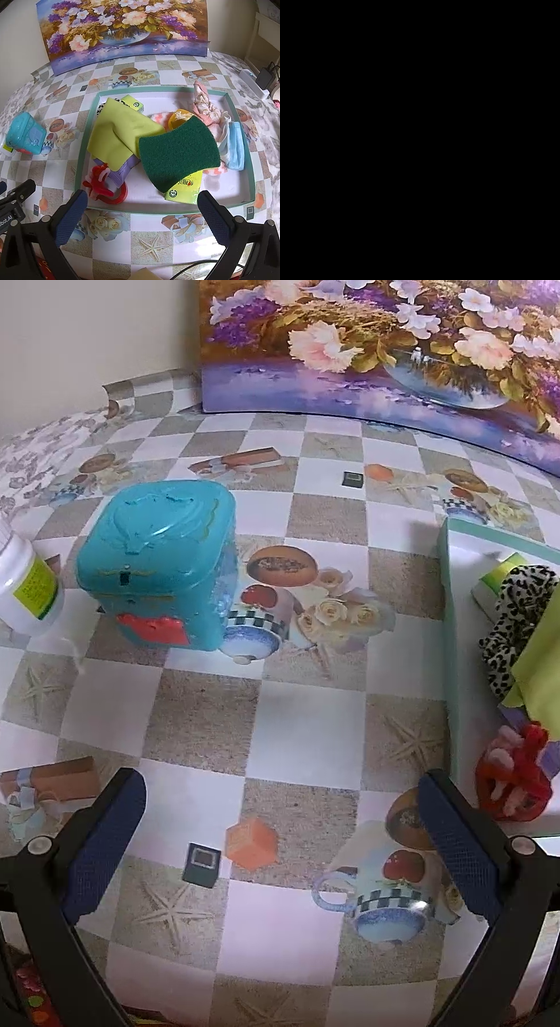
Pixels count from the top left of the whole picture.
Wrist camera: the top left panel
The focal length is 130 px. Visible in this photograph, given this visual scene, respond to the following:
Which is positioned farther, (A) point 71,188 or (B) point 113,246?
(A) point 71,188

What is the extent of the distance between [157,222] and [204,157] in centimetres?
12.1

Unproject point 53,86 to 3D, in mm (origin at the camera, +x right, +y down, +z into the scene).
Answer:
(-326, -211, 394)

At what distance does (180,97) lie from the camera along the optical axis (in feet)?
0.903

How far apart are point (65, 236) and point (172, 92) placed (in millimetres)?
291

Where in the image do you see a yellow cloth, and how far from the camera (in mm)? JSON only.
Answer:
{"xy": [117, 134], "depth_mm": 179}

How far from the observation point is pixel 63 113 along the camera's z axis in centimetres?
30.8

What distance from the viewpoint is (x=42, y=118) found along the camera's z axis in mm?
318

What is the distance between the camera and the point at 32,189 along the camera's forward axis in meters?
0.128

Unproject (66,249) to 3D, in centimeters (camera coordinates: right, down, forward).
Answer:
(-14.2, 20.1, 15.5)

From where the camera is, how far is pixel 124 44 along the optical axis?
0.363m

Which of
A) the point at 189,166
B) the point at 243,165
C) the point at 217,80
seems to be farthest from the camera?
the point at 217,80

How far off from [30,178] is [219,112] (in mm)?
452

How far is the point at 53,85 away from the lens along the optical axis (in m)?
0.397

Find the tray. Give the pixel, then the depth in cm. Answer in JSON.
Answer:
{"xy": [247, 165], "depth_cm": 17.4}

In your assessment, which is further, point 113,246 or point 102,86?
point 102,86

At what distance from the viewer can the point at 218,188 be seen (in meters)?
0.183

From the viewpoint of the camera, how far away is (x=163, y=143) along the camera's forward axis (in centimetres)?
16.2

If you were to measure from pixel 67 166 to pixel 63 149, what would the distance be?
4.3 centimetres
